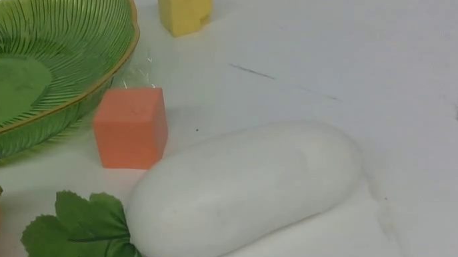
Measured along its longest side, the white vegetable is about 12.4 centimeters.
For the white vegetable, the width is 5.5 centimeters.
